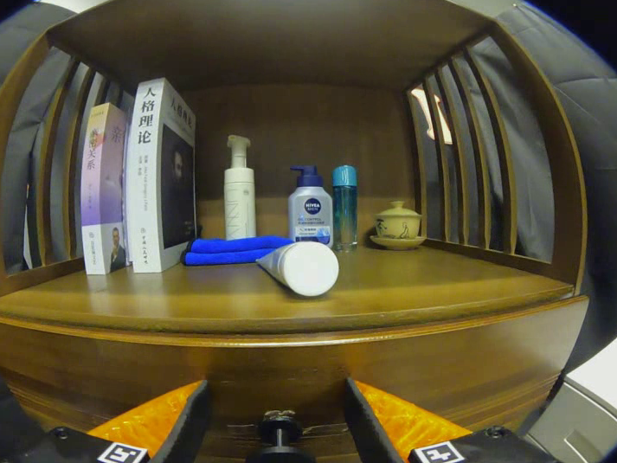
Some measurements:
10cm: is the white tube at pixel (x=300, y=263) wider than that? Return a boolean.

false

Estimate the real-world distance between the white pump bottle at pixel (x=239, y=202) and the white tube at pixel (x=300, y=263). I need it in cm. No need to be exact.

24cm

